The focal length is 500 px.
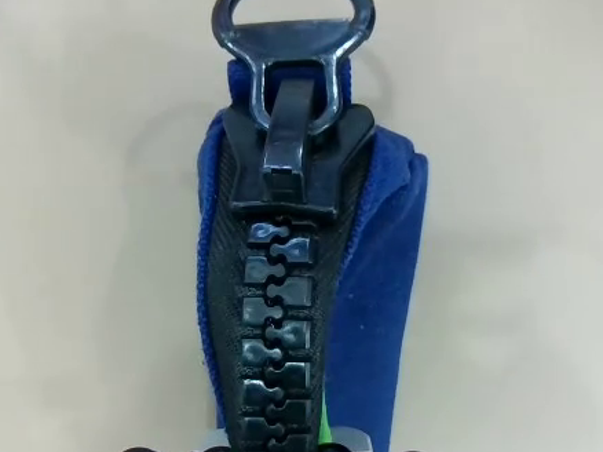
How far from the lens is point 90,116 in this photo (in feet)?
0.664

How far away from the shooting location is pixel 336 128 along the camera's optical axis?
106mm

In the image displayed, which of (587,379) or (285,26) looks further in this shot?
(587,379)

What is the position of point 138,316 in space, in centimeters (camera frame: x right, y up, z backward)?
(-7.4, -4.0, -21.6)

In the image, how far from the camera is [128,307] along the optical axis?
0.709ft

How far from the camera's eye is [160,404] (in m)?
0.223

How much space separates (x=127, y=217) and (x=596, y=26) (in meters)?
0.223

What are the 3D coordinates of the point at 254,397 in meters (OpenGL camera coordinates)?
(-0.008, -0.030, -0.085)

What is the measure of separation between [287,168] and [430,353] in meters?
0.151

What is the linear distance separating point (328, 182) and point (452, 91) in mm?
120

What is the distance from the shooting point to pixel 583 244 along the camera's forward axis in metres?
0.198

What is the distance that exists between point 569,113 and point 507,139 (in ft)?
0.105

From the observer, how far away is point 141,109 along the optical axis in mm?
201

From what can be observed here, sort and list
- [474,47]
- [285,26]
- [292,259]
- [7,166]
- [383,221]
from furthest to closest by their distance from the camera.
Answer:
[7,166] > [474,47] > [383,221] > [285,26] > [292,259]

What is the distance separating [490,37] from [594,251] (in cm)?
10.3

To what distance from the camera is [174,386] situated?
0.221 metres

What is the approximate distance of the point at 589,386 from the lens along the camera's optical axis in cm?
20.9

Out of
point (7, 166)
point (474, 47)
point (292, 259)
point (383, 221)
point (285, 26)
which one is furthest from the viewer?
point (7, 166)

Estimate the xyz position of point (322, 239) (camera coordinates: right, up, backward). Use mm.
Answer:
(4, -2, -92)

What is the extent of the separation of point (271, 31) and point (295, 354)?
0.072 m

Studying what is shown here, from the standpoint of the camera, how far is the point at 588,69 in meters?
0.185

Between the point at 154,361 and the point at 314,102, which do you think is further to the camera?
the point at 154,361
